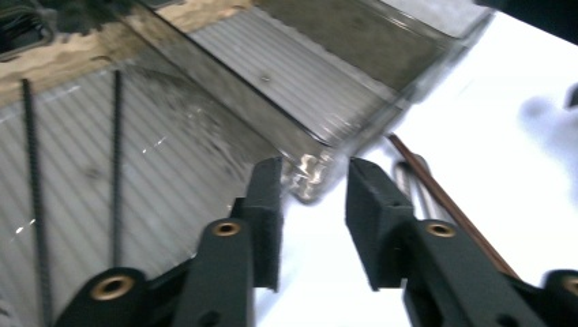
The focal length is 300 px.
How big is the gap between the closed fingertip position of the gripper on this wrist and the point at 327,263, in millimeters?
114

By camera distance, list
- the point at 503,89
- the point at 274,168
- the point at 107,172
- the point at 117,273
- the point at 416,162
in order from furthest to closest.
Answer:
the point at 503,89 > the point at 416,162 > the point at 107,172 > the point at 274,168 > the point at 117,273

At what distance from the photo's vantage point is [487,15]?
0.281 meters

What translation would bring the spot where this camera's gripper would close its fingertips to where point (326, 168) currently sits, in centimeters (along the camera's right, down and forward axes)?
(1.4, -0.4, 7.4)

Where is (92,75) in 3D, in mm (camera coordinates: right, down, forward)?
(-187, -83, 278)

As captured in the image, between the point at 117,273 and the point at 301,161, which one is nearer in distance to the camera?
the point at 117,273

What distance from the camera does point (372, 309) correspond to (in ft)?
0.633

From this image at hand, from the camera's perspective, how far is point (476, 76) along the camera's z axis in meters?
0.346

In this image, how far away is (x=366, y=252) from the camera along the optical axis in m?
0.085

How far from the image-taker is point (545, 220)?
246 millimetres

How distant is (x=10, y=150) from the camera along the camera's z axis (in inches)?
8.87

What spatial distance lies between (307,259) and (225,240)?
15.1cm

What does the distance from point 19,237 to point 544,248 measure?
37.9 cm

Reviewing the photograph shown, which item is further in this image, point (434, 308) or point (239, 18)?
point (239, 18)

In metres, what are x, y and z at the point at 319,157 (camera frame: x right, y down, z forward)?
(0.018, -0.004, 0.176)

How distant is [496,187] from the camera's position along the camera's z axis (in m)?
0.260

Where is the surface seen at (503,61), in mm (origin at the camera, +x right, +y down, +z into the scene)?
(269, -127, 368)

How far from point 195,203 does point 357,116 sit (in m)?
0.169

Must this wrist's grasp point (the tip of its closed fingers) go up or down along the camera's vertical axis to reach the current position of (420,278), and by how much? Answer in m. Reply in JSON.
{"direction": "down", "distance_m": 0.019}

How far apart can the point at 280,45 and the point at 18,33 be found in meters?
0.232

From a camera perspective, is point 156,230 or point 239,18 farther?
point 239,18

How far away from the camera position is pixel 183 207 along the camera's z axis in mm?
214

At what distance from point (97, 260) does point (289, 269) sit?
4.90 inches

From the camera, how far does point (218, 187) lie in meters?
0.227

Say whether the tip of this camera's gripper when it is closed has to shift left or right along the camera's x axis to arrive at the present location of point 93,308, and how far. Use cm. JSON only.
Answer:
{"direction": "left", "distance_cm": 4.4}

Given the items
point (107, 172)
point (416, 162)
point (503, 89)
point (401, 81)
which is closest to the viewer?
point (107, 172)

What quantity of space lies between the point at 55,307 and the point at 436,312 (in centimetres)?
20.7
